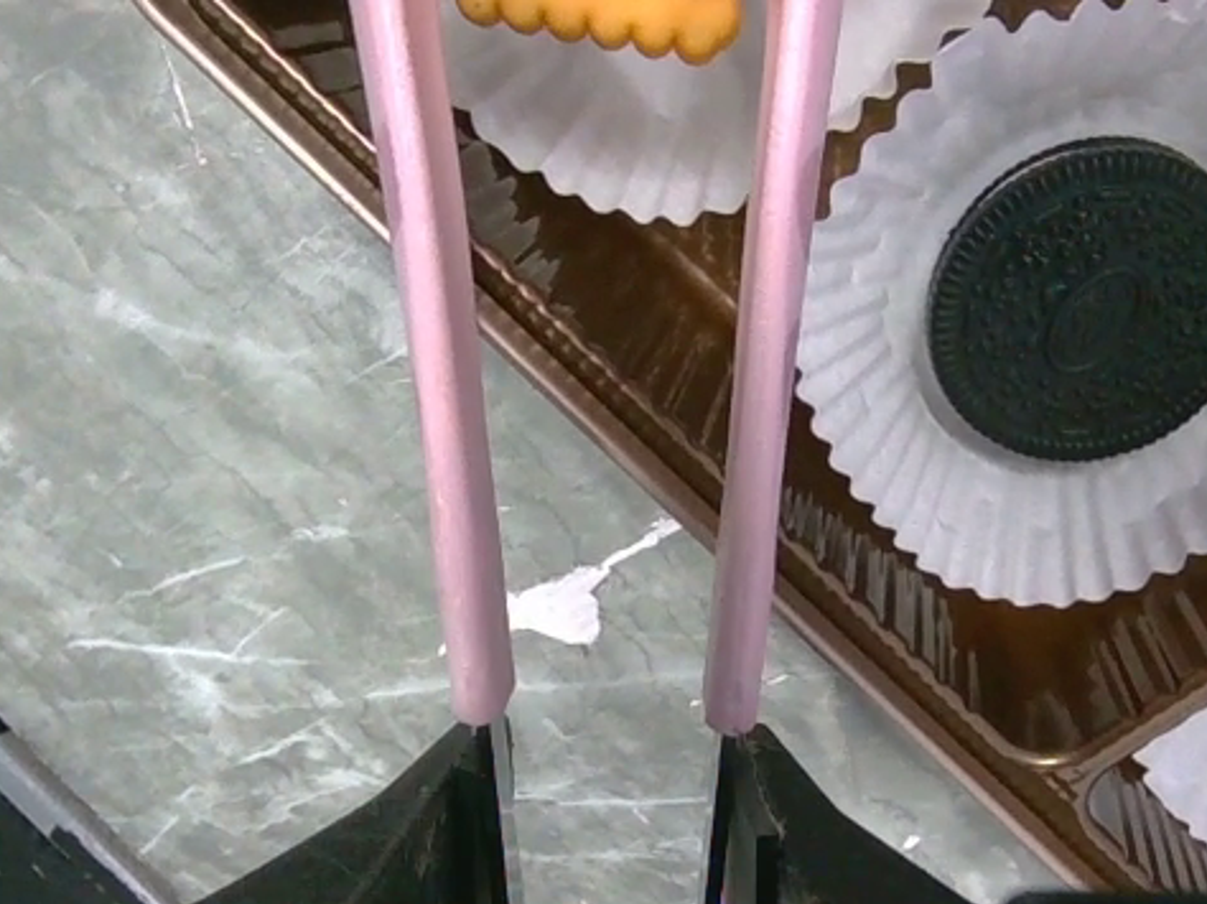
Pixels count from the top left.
> Does the black round sandwich cookie come after or before the image centre in a left-to-right scan?
after
> Hit the black round sandwich cookie sideways toward the farthest side edge of the frame. Which way is that, right or left?
left
